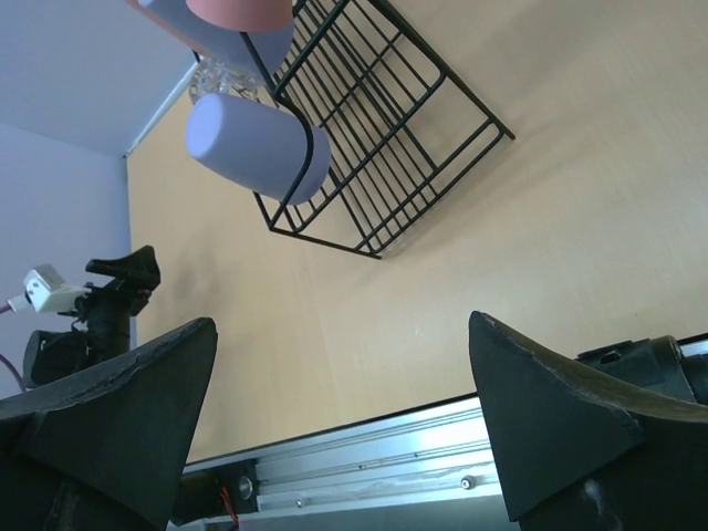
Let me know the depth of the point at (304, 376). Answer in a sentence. The depth at the point at (304, 376) is 57.7 centimetres.
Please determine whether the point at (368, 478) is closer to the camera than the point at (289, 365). yes
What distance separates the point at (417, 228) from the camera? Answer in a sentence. Relative to the camera, the point at (417, 228) sits at a depth of 49.2 centimetres.
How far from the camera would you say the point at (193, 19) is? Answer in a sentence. The point at (193, 19) lies at roughly 38.5 centimetres from the camera.
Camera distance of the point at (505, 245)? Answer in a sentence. Looking through the camera, the point at (505, 245) is about 42.7 centimetres away.
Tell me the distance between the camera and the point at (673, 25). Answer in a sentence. In this image, the depth of the point at (673, 25) is roughly 35.7 centimetres.
